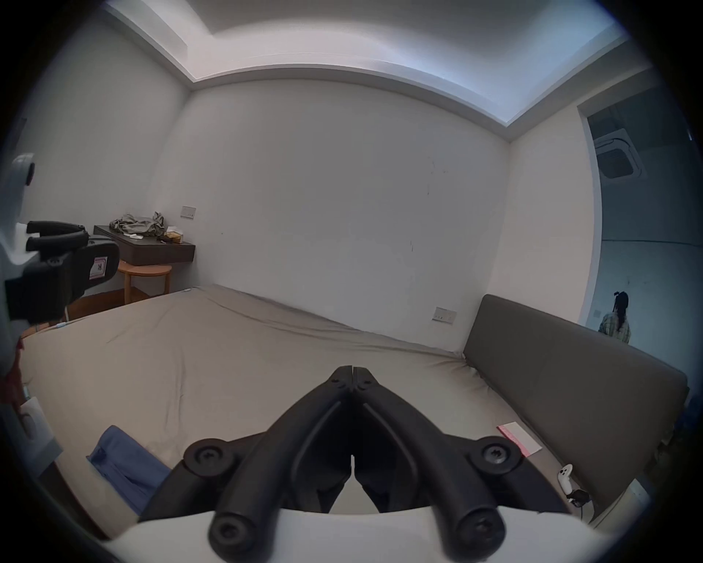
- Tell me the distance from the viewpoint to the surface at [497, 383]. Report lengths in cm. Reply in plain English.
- In this image, the depth of the surface at [497, 383] is roughly 91.0 cm.
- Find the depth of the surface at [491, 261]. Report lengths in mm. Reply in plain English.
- The surface at [491, 261] is at a depth of 1352 mm.
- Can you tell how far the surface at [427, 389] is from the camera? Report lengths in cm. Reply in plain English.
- Seen from the camera, the surface at [427, 389] lies at a depth of 85.3 cm.
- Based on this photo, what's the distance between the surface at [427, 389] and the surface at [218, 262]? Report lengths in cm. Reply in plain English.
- The Euclidean distance from the surface at [427, 389] to the surface at [218, 262] measures 162.7 cm.
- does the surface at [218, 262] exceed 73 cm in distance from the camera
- Yes
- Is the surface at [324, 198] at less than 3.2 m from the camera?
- Yes
